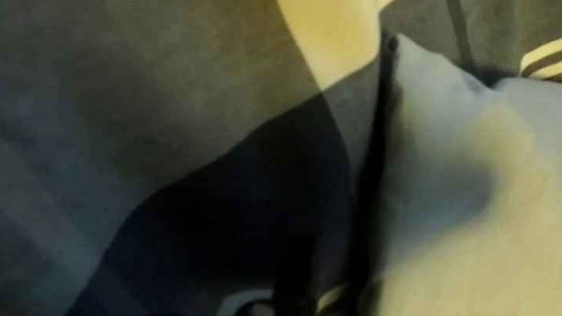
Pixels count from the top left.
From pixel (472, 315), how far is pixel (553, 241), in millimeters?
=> The distance is about 49 millimetres.
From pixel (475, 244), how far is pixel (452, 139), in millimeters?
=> The distance is about 39 millimetres.
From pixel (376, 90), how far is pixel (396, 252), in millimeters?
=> The distance is about 50 millimetres.
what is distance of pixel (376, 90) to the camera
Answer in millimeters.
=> About 173 millimetres.
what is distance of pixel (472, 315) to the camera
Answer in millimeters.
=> Pixel (472, 315) sits about 187 millimetres away.
